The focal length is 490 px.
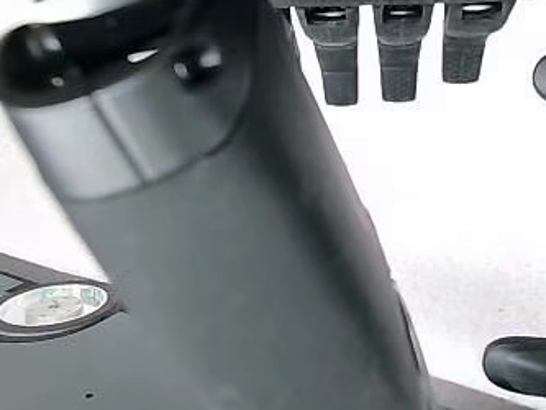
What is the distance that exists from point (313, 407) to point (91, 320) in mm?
747

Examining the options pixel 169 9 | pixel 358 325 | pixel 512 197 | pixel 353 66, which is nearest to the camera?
pixel 169 9

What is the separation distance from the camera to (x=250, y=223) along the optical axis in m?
0.068

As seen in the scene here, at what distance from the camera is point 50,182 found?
0.215 feet

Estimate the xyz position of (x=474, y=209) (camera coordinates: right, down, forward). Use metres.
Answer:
(0.219, 0.004, 0.519)

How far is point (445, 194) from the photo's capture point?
20.91 inches

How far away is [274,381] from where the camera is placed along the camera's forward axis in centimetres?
8.1

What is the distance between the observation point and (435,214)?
0.541m

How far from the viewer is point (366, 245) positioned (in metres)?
0.084

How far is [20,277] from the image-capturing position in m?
0.904

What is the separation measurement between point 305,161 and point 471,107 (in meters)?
0.490

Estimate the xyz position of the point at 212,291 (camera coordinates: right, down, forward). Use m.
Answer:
(-0.008, 0.011, 0.072)

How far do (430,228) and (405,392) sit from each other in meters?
0.475

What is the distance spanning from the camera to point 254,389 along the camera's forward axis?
0.082 m

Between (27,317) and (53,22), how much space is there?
0.813 metres

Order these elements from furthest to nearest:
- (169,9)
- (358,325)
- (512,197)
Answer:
(512,197)
(358,325)
(169,9)

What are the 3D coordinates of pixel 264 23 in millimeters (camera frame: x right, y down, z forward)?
(-1, -24, 64)

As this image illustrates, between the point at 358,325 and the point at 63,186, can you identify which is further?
the point at 358,325

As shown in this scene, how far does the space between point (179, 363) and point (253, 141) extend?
38 mm

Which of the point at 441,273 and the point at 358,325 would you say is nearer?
the point at 358,325

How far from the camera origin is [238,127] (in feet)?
0.202

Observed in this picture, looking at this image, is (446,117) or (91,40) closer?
(91,40)

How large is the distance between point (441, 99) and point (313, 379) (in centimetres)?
48.9
